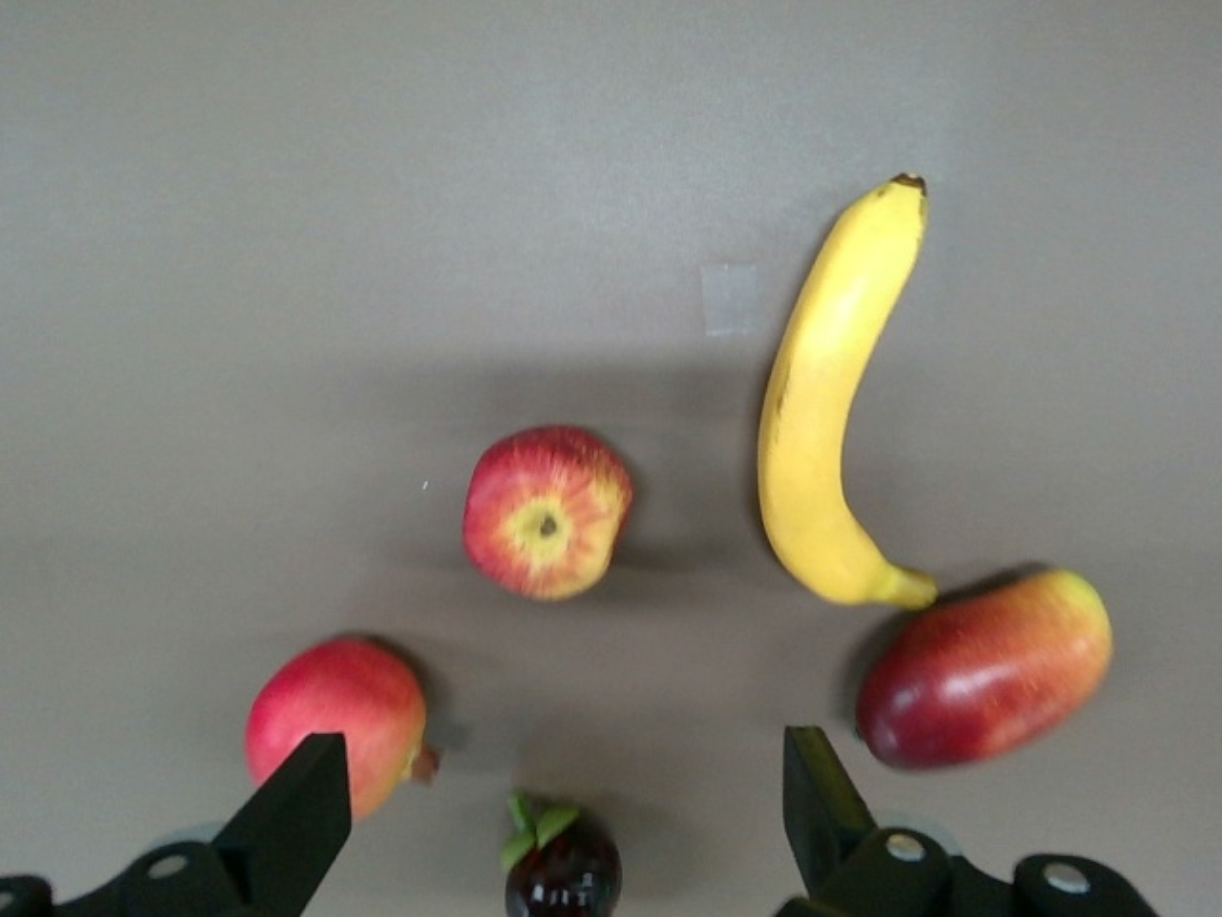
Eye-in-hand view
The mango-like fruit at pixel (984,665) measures 6.6 cm across.
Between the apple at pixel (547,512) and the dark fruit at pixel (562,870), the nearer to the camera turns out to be the apple.
